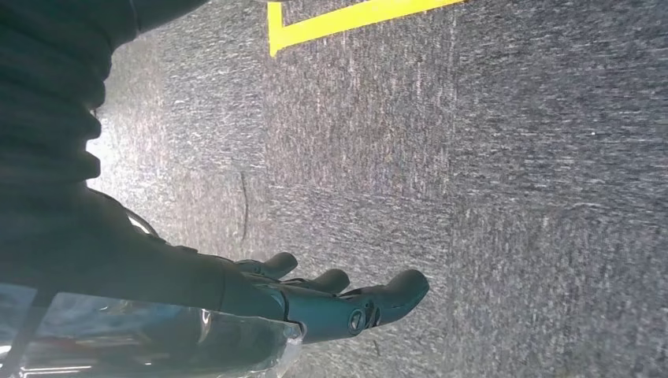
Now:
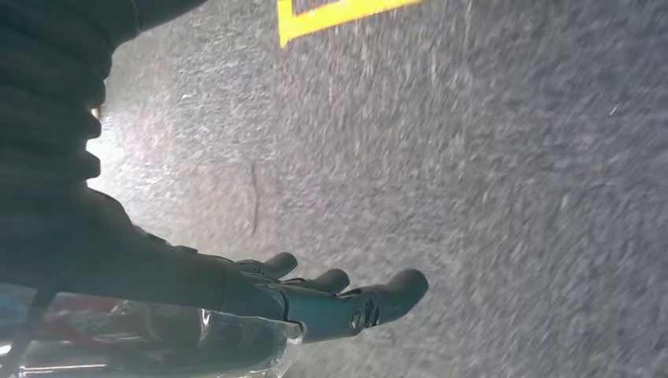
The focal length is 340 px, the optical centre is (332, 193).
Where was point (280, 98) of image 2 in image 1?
[269, 108]
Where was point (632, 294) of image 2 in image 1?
[611, 317]
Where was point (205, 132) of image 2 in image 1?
[197, 138]
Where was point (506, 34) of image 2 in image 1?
[490, 51]
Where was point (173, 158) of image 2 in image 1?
[166, 163]
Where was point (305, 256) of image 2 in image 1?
hidden
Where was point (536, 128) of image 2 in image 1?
[518, 147]
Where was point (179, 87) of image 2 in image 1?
[173, 92]
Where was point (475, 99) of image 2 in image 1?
[459, 116]
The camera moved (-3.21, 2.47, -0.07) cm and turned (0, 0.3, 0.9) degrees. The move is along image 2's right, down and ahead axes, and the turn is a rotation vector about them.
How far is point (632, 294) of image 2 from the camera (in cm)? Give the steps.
In image 1: (611, 317)
Lens distortion: small
With the camera's turn undone = (611, 317) rotated by (0, -0.3, -0.9) degrees = (610, 312)
Shift in x = 610 − 632 = -22 px
Pixels from centre = 610 − 332 = 278 px
Depth = (focal length × move right − pixels from centre × move ahead) ÷ shift = (340 × (-3.21) − 278 × (-0.07)) ÷ (-22) = (-1091.4 − (-19.46)) ÷ (-22) = -1071.94 ÷ (-22) = 48.7 cm
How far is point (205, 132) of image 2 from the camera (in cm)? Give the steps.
In image 1: (197, 138)
Lens distortion: small
With the camera's turn undone = (197, 138) rotated by (0, -0.3, -0.9) degrees = (194, 140)
Shift in x = 194 − 205 = -11 px
Pixels from centre = 194 − 332 = -138 px
Depth = (focal length × move right − pixels from centre × move ahead) ÷ shift = (340 × (-3.21) − (-138) × (-0.07)) ÷ (-11) = (-1091.4 − 9.66) ÷ (-11) = -1101.06 ÷ (-11) = 100.1 cm
